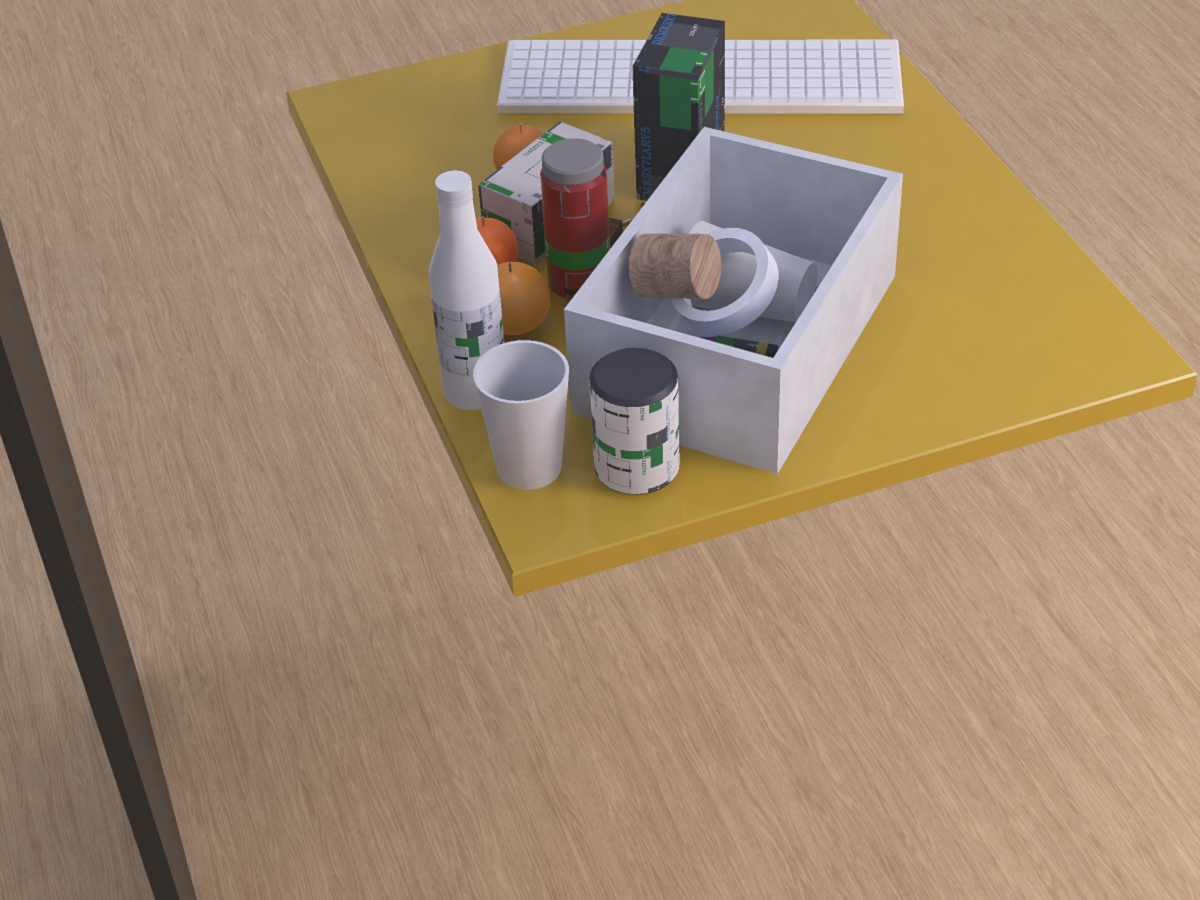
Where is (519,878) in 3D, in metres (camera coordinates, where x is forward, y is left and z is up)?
(2.442, 0.099, -0.525)

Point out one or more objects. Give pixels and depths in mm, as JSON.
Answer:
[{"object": "box", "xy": [676, 93], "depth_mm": 1926}, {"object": "cylinder", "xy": [675, 266], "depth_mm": 1743}]

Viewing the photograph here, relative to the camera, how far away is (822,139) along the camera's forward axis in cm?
209.4

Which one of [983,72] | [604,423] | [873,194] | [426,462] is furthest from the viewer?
[983,72]

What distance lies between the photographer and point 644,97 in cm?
194.1

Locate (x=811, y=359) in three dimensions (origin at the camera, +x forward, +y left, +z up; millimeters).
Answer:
(1726, -183, 78)

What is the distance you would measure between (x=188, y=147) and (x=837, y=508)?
1465 mm

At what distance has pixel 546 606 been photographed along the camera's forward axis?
2.769 m

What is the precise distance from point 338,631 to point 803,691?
2.112 ft

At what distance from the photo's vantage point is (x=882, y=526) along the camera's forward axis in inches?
112.47

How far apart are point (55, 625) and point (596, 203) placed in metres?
1.297

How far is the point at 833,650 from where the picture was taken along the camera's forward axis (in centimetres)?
269.0

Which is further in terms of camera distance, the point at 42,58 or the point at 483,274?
the point at 42,58

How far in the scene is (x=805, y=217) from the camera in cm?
191.0

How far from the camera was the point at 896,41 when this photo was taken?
7.223 ft

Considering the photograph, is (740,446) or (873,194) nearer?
(740,446)

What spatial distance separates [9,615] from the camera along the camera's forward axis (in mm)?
2796

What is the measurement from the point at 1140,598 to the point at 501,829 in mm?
939
